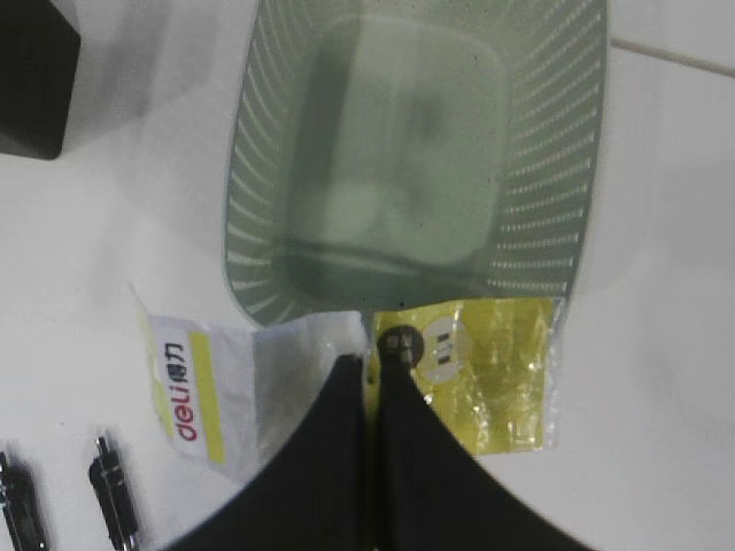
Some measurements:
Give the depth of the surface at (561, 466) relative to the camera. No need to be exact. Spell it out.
thirty-two centimetres
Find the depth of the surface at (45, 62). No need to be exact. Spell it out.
twenty-nine centimetres
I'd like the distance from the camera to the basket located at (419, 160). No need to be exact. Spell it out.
thirty-three centimetres
